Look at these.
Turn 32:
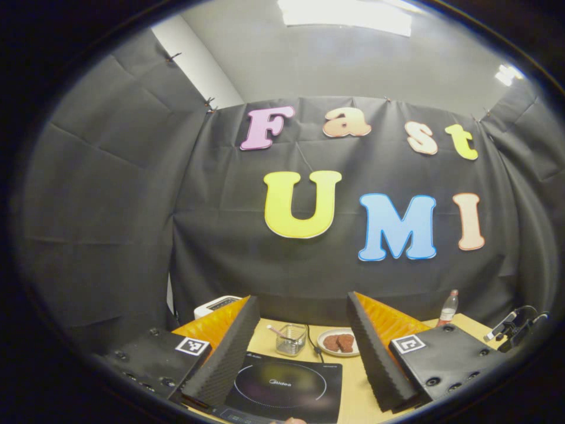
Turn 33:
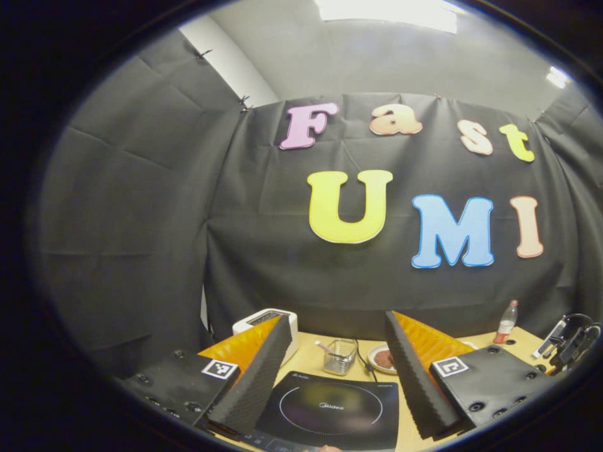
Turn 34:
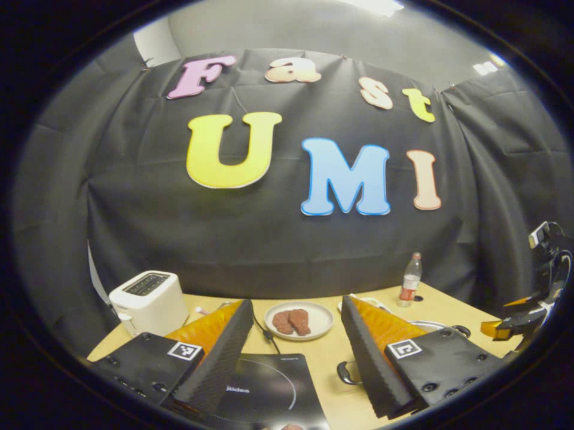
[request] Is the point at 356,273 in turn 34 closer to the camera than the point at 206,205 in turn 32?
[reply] yep
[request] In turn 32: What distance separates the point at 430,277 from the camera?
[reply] 0.603 m
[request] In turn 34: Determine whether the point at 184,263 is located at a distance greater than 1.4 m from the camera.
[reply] nope
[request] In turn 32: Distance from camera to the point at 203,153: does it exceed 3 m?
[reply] nope
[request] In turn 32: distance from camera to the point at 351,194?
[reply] 0.790 m
